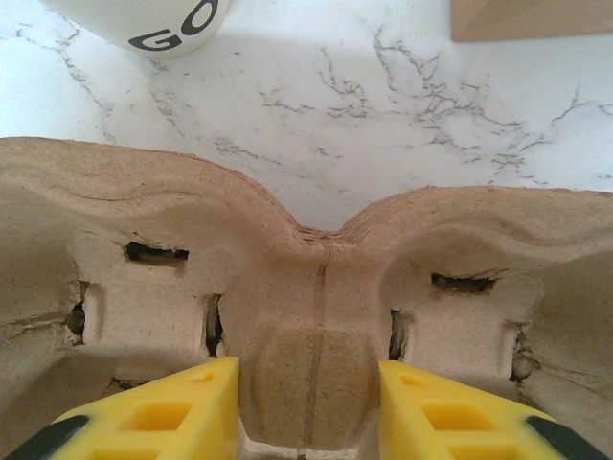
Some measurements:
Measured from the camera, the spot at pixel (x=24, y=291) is 4.5 inches away.
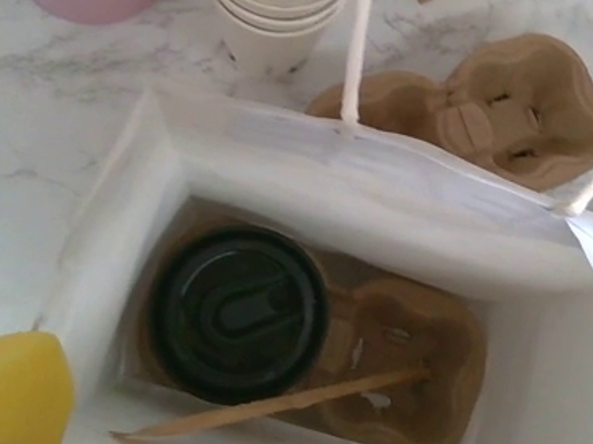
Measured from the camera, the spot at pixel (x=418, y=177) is 8.5 inches away.
